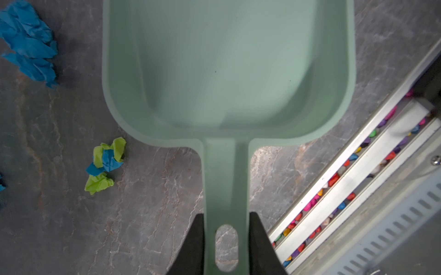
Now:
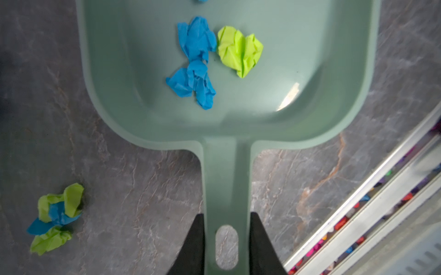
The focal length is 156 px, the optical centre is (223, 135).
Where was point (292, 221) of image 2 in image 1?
[291, 174]
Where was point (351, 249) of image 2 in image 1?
[344, 205]
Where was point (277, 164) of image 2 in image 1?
hidden
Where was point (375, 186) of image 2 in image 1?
[361, 146]
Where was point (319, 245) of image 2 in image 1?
[315, 200]
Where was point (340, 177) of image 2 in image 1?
[330, 134]
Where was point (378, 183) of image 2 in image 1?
[364, 143]
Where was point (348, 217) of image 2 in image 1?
[339, 174]
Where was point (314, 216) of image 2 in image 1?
[309, 170]
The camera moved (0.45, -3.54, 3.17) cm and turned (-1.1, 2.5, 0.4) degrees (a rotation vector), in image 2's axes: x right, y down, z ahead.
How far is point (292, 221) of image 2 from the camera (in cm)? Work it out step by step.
Same point in image 1: (291, 174)
Lens distortion: small, but non-square pixels can throw off triangulation
Depth by eye ≈ 13.7 cm
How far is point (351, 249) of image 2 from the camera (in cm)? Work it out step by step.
Same point in image 1: (344, 205)
Lens distortion: small, but non-square pixels can throw off triangulation
Depth by eye ≈ 15.3 cm
